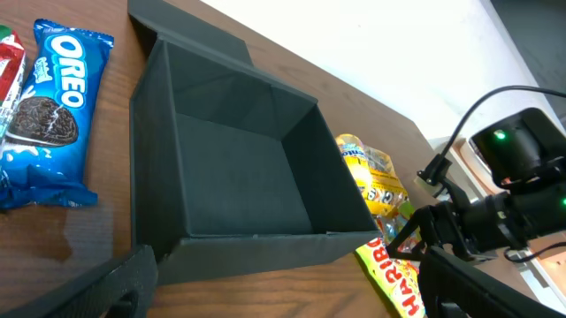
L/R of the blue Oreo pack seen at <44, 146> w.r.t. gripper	Left
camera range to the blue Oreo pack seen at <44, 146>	16.9cm
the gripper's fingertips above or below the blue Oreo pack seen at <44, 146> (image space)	Below
